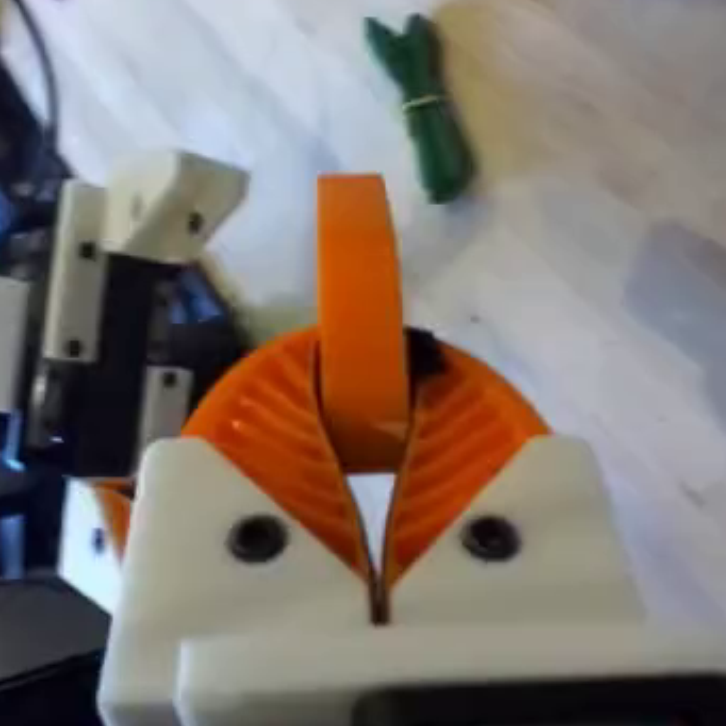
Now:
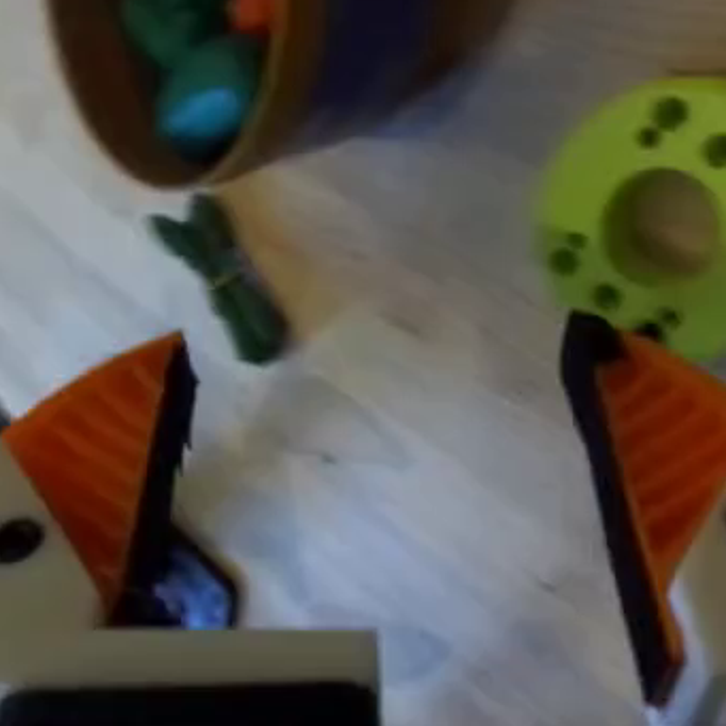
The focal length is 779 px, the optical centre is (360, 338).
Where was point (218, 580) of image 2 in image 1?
hidden
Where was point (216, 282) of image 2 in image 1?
[415, 100]
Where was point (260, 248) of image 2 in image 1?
[461, 88]
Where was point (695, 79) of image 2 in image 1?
out of view
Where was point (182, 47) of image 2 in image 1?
out of view
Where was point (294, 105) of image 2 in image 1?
out of view
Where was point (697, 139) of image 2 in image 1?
out of view
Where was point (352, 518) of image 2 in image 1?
hidden
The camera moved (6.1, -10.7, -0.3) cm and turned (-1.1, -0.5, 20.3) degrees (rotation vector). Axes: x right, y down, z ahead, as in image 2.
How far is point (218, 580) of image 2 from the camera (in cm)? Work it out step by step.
In image 1: hidden, so can't triangulate
Depth ~ 52.0 cm
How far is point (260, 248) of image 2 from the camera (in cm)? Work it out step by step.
In image 1: (461, 88)
Lens distortion: small
Corrected for the turn = (461, 88) rotated by (1.1, 0.5, -20.3) degrees = (372, 51)
Shift in y = 51 - 248 = -197 px
Pixels from centre = 51 - 338 = -287 px
Depth = (focal length * move down - pixels from centre * move ahead) / shift = (779 * (-10.7) - (-287) * (-0.3)) / (-197) = (-8335.3 - 86.1) / (-197) = -8421.4 / (-197) = 42.7 cm
